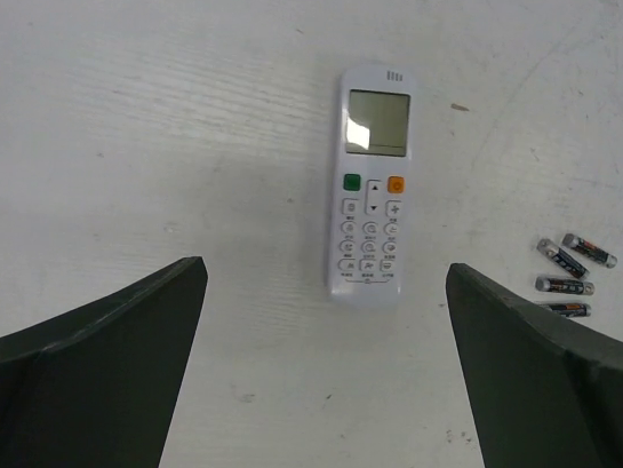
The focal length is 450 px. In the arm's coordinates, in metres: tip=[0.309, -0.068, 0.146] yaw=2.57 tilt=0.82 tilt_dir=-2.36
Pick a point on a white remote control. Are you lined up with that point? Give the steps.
White remote control: pixel (376, 102)
Going straight down, the gripper lands at: (286, 226)
Error right in the picture ≈ 0.050 m
Error up in the picture ≈ 0.074 m
Picture right, in the arm's axes = (cos(yaw), sin(yaw)) = (cos(2.57), sin(2.57)) = (-0.841, 0.541)
Picture up, in the arm's axes = (-sin(yaw), cos(yaw)) = (-0.541, -0.841)
Move = error right × picture right + error up × picture up = 0.050 × (-0.841, 0.541) + 0.074 × (-0.541, -0.841) = (-0.082, -0.035) m
Goal = tip + move = (0.309, -0.068) + (-0.082, -0.035) = (0.227, -0.103) m
Length of the move = √((-0.082)² + (-0.035)²) = 0.089 m
Lined up (within 0.02 m)? 0.089 ≥ 0.02, so no
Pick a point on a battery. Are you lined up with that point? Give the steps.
Battery: pixel (545, 245)
Going straight down, the gripper lands at: (286, 226)
Error right in the picture ≈ 0.178 m
Error up in the picture ≈ -0.015 m
Picture right, in the arm's axes = (cos(yaw), sin(yaw)) = (cos(2.57), sin(2.57)) = (-0.841, 0.541)
Picture up, in the arm's axes = (-sin(yaw), cos(yaw)) = (-0.541, -0.841)
Move = error right × picture right + error up × picture up = 0.178 × (-0.841, 0.541) + (-0.015) × (-0.541, -0.841) = (-0.142, 0.109) m
Goal = tip + move = (0.309, -0.068) + (-0.142, 0.109) = (0.167, 0.041) m
Length of the move = √((-0.142)² + 0.109²) = 0.179 m
Lined up (within 0.02 m)? 0.179 ≥ 0.02, so no
